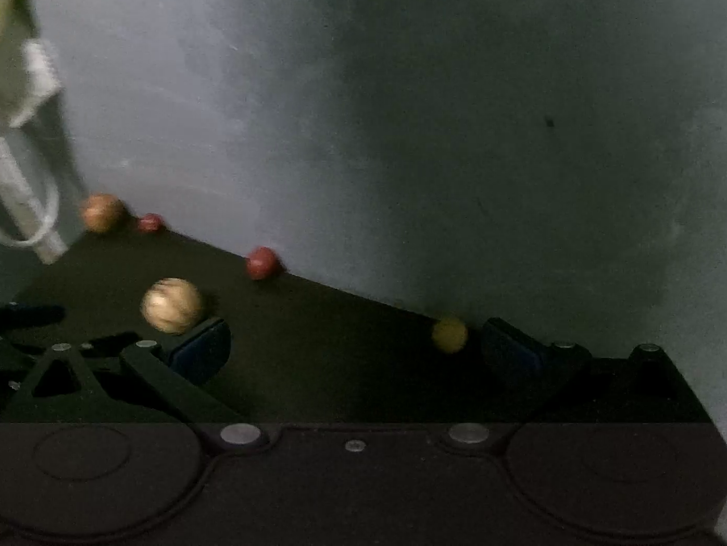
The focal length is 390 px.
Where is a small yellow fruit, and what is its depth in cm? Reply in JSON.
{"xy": [449, 335], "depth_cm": 26.0}
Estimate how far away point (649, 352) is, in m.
0.075
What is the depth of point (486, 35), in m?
0.157
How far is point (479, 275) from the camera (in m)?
0.254
